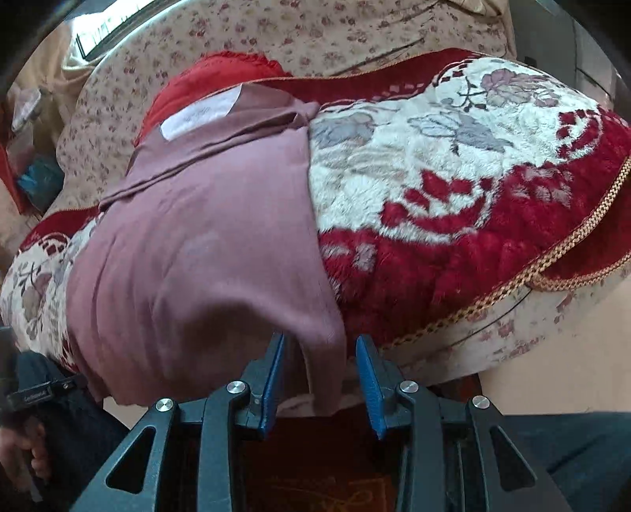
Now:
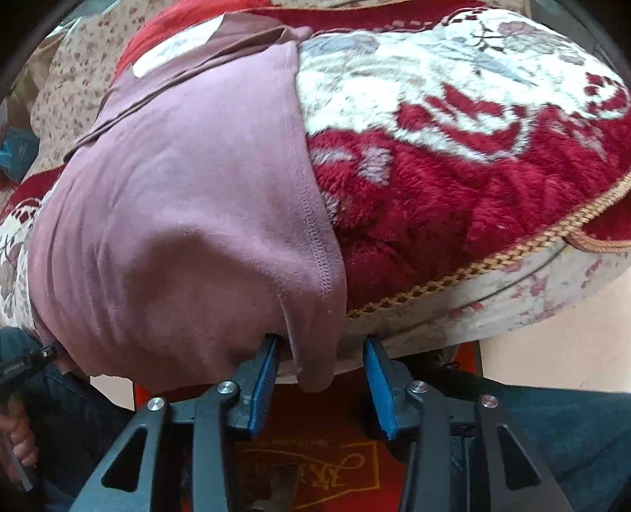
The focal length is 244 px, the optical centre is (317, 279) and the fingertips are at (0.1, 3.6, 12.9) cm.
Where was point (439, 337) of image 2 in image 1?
[423, 376]
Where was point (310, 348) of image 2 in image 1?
[322, 382]
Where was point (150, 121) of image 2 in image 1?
[190, 197]
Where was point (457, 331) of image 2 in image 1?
[437, 371]
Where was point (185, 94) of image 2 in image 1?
[217, 175]
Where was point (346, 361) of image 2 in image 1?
[349, 396]
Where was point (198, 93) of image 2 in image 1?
[229, 178]
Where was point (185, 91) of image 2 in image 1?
[217, 172]
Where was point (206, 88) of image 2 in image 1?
[236, 175]
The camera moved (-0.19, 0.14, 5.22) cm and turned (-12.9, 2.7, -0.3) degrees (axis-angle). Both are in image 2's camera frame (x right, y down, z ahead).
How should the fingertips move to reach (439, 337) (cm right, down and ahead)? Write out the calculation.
Same point in image 1: (423, 376)
Lens distortion: noticeable, but triangulation still works here
Without the rotation = (423, 376) rotated by (12.9, -2.7, 0.3) degrees = (403, 316)
Parallax in x = 403 - 439 = -36 px
Pixels from centre = 403 - 317 = 86 px
Depth = (focal length × move right - pixels from centre × move ahead) / parallax = (244 × (-0.19) - 86 × 5.22) / (-36) = (-46.36 - 448.92) / (-36) = -495.28 / (-36) = 13.8 cm
Right of the camera ≈ 7.7 cm
Down from the camera ≈ 3.7 cm
From the fingertips = (right, down, depth) - fingertips = (7.7, 3.7, 13.8) - (0.1, 3.6, 12.9) = (7.6, 0.1, 0.9) cm
Between the fingers? no
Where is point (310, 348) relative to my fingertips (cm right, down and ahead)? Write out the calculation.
Same point in image 1: (322, 382)
Lens distortion: too large to triangulate
Depth ≈ 10.3 cm
Right of the camera = (x - centre x) × depth / focal length = (310 - 317) × 10.3 / 244 = -0.3 cm
Down from the camera = (y - centre y) × depth / focal length = (348 - 279) × 10.3 / 244 = 2.9 cm
From the fingertips = (right, down, depth) - fingertips = (-0.3, 2.9, 10.3) - (0.1, 3.6, 12.9) = (-0.4, -0.7, -2.6) cm
Between the fingers? maybe
